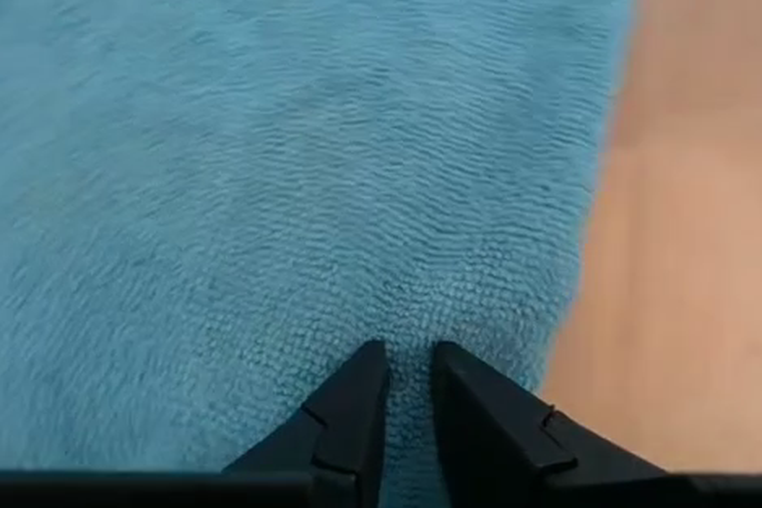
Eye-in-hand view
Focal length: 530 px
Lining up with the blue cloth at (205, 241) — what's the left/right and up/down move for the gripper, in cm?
4.3 centimetres left and 2.4 centimetres up
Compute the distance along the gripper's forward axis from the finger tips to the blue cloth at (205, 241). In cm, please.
1.5 centimetres
